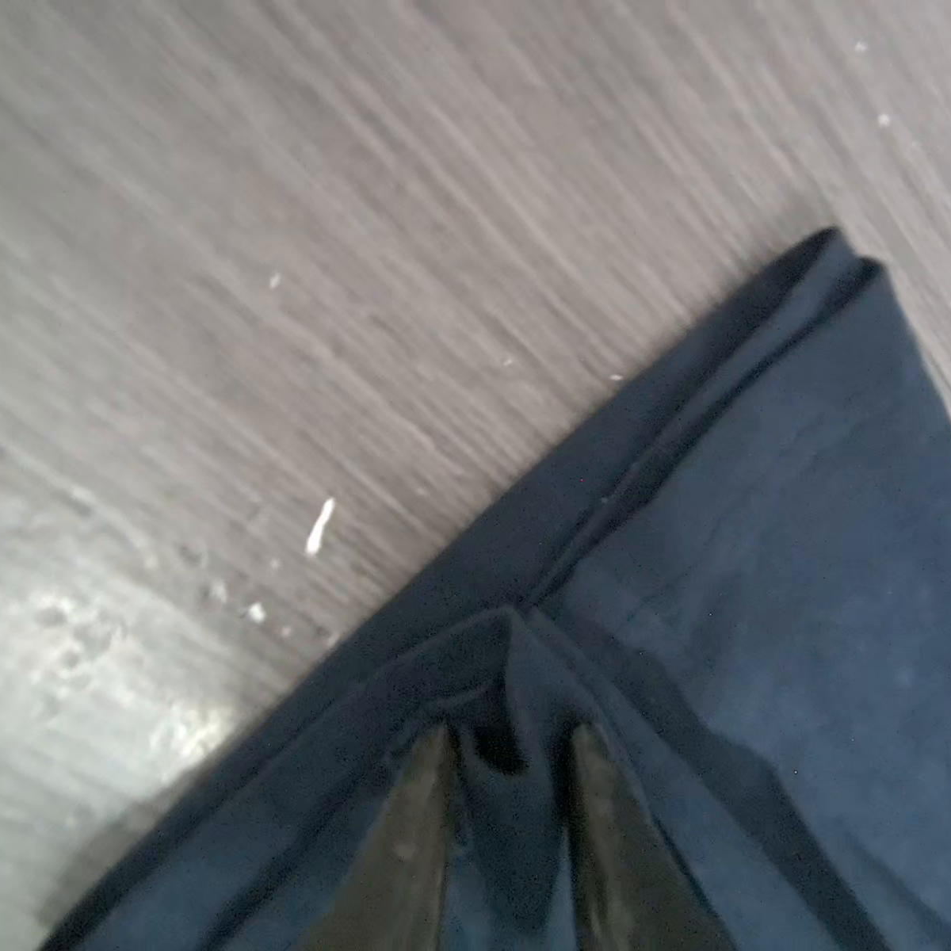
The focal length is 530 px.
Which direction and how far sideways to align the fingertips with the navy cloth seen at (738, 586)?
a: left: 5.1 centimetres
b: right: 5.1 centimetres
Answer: b
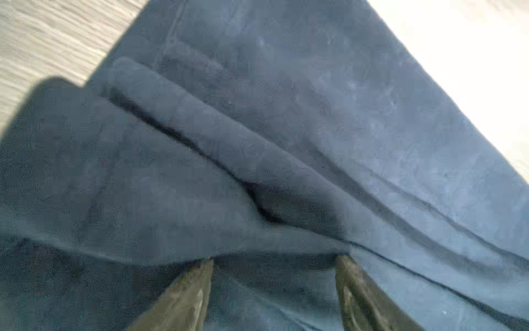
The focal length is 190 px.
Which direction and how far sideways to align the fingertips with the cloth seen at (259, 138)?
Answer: Left: 0.3 centimetres
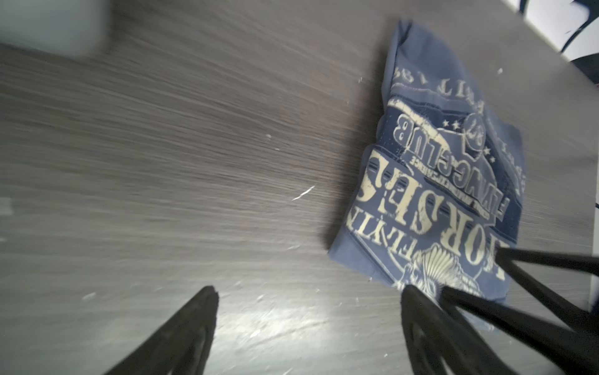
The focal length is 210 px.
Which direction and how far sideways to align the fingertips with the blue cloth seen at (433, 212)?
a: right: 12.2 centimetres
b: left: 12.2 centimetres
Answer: a
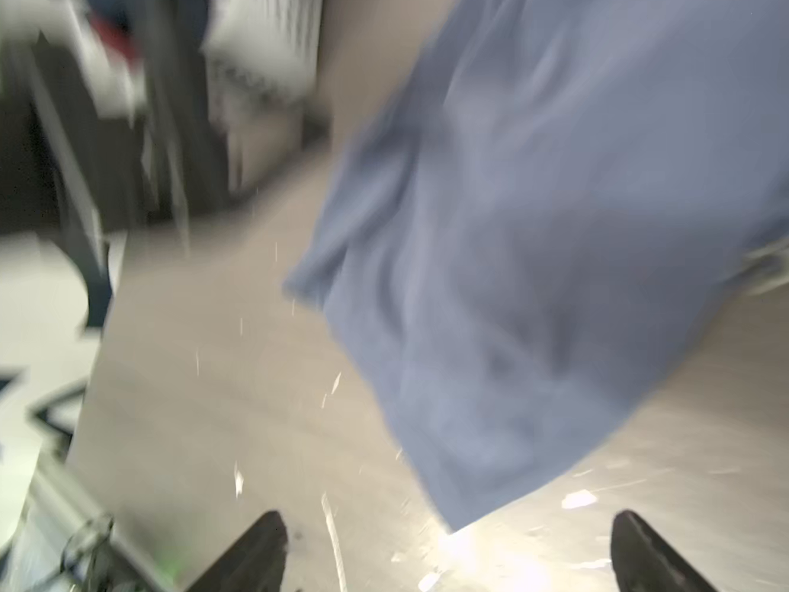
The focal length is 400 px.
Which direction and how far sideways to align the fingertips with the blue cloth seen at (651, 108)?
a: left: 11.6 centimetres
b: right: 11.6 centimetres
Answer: b
